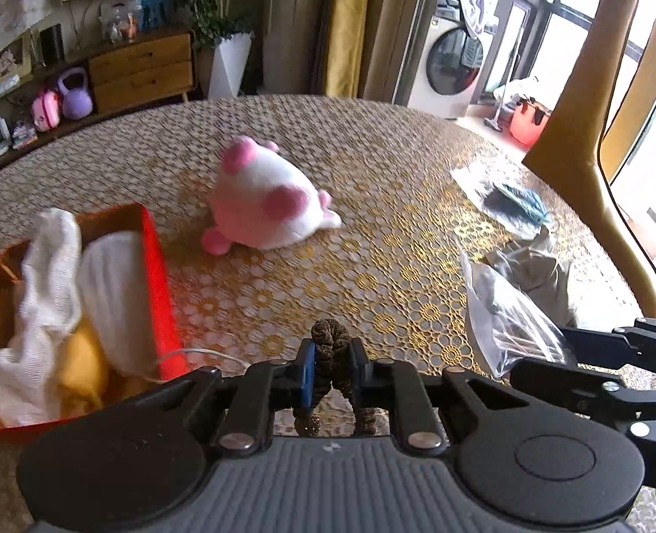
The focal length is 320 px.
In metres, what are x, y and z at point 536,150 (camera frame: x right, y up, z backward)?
(0.570, 0.320, -0.705)

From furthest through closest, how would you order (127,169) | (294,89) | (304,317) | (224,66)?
(294,89) > (224,66) > (127,169) > (304,317)

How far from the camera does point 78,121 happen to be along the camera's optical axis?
1063 mm

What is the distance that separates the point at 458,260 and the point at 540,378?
24.3 centimetres

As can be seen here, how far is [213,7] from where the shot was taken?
111.7cm

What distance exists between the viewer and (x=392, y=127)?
0.521m

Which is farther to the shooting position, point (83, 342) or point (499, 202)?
point (499, 202)

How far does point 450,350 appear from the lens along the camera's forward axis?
0.264 m

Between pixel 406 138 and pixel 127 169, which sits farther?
pixel 406 138

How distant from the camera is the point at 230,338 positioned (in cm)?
24.7

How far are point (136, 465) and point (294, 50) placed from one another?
172.3 cm

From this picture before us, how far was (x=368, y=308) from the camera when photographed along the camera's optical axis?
0.283 meters

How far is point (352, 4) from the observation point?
108.4 centimetres

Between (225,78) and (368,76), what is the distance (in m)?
0.724

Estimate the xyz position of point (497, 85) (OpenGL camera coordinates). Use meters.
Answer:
(1.310, 1.410, -1.956)

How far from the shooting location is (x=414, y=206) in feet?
1.261

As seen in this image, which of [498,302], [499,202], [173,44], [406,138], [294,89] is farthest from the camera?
[294,89]

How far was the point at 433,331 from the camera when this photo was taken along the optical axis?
27.5 cm

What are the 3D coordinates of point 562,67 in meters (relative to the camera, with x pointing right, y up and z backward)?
(1.823, 1.565, -1.623)

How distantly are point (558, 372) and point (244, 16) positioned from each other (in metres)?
1.812

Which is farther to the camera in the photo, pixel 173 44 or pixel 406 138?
pixel 173 44

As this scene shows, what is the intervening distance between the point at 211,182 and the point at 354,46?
1330 millimetres

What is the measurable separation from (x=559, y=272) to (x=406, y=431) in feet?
1.167
